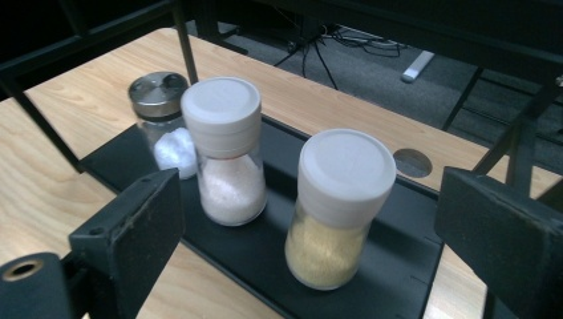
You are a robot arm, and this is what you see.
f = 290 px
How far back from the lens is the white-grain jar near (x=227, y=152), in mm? 204mm
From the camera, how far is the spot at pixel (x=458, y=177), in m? 0.084m
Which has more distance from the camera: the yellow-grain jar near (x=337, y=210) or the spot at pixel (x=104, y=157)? the spot at pixel (x=104, y=157)
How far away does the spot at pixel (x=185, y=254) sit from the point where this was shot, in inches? 10.5in
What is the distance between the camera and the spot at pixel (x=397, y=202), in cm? 30.2cm
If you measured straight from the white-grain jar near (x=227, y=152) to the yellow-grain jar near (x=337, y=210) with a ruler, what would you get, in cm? 8.8cm
